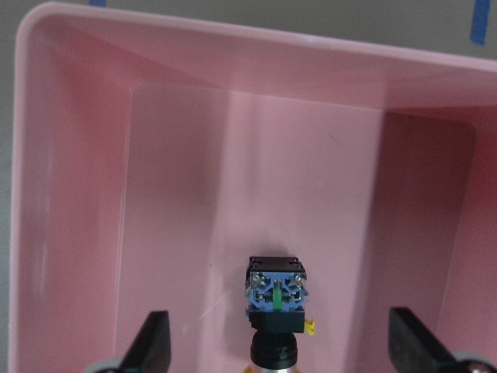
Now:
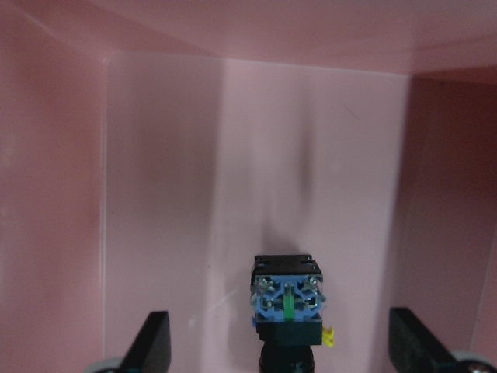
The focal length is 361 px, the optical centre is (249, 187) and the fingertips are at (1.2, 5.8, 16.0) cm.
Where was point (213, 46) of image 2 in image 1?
[221, 81]
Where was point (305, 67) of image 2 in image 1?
[297, 101]
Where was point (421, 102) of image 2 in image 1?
[393, 132]
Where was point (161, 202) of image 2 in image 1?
[172, 210]
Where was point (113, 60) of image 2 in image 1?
[138, 89]
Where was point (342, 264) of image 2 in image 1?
[324, 266]
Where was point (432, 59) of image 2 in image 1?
[401, 99]
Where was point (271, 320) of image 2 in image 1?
[261, 310]
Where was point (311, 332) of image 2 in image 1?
[295, 322]
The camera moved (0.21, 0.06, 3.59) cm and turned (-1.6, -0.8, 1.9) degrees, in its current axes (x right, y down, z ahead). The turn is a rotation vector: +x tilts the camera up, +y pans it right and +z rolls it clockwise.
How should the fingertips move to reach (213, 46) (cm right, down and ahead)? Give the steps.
Match in image 1: (221, 81)
Lens distortion: small
With the camera's turn undone = (221, 81) rotated by (1.6, 0.8, -1.9) degrees = (222, 71)
Parallax in y = 71 - 46 = 25 px
Pixels from centre = 71 - 187 = -116 px
Depth = (focal length * move down - pixels from centre * move ahead) / parallax = (361 * 0.06 - (-116) * 3.59) / 25 = (21.66 - (-416.44)) / 25 = 438.1 / 25 = 17.5 cm
Right of the camera = (x - centre x) * depth / focal length = (213 - 249) * 17.5 / 361 = -1.7 cm
Down from the camera = (y - centre y) * depth / focal length = (46 - 187) * 17.5 / 361 = -6.8 cm
From the fingertips = (right, down, depth) - fingertips = (-1.7, -6.8, 17.5) - (1.2, 5.8, 16.0) = (-2.9, -12.6, 1.5) cm
Between the fingers? no
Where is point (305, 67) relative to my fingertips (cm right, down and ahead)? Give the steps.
Match in image 1: (297, 101)
Lens distortion: small
With the camera's turn undone = (297, 101) rotated by (1.6, 0.8, -1.9) degrees = (299, 88)
Parallax in y = 88 - 67 = 21 px
Pixels from centre = 88 - 187 = -99 px
Depth = (focal length * move down - pixels from centre * move ahead) / parallax = (361 * 0.06 - (-99) * 3.59) / 21 = (21.66 - (-355.41)) / 21 = 377.07 / 21 = 18.0 cm
Right of the camera = (x - centre x) * depth / focal length = (305 - 249) * 18.0 / 361 = 2.8 cm
Down from the camera = (y - centre y) * depth / focal length = (67 - 187) * 18.0 / 361 = -6.0 cm
From the fingertips = (right, down, depth) - fingertips = (2.8, -6.0, 18.0) - (1.2, 5.8, 16.0) = (1.6, -11.8, 2.0) cm
Between the fingers? no
